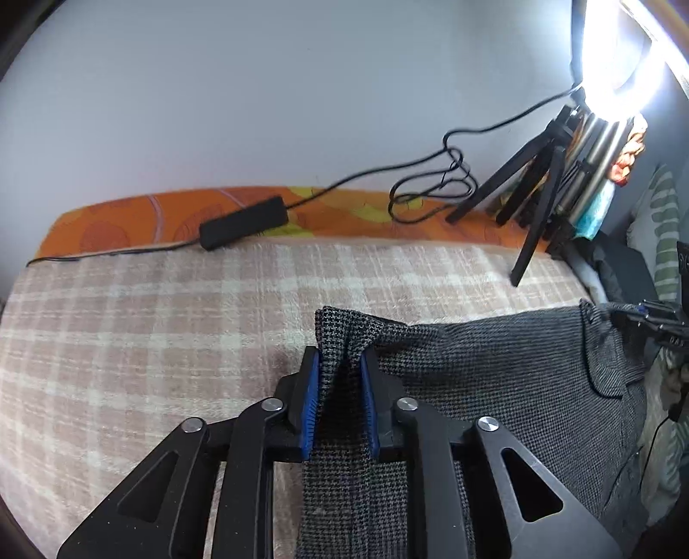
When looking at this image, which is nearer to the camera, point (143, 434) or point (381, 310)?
point (143, 434)

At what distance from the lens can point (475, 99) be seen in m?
0.18

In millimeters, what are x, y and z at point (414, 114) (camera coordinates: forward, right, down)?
(197, 69, -156)

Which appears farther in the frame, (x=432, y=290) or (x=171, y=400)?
(x=432, y=290)

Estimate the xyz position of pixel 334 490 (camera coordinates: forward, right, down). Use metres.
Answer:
(0.084, -0.002, 0.084)

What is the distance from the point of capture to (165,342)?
5.28 inches

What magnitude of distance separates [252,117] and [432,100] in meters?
0.16

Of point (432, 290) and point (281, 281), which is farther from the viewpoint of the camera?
point (432, 290)

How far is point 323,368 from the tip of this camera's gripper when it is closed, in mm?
21

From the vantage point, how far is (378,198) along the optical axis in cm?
26.8

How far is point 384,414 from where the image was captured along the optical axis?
0.07 meters

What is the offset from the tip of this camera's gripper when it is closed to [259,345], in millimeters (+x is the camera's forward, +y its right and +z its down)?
(18, -47, 1)

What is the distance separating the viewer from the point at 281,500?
97mm

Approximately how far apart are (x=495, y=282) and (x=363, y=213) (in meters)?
0.15

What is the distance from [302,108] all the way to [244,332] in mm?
180

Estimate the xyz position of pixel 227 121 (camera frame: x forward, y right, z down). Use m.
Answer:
(0.178, -0.094, -0.138)

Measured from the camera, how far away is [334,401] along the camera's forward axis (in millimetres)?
108

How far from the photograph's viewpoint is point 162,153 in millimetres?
181

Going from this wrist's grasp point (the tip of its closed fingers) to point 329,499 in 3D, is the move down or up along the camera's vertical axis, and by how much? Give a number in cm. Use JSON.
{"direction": "down", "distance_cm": 5.4}

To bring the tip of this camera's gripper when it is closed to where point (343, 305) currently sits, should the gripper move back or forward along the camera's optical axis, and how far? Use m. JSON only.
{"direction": "forward", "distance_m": 0.047}

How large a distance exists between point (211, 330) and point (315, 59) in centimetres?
21.1

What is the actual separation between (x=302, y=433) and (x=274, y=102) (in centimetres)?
22.3

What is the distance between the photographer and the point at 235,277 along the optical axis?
0.17 meters

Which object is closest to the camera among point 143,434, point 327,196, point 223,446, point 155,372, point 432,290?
point 223,446

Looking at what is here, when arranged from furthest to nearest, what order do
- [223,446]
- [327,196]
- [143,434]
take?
1. [327,196]
2. [143,434]
3. [223,446]

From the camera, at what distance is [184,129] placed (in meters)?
0.17

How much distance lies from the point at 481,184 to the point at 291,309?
0.873 ft
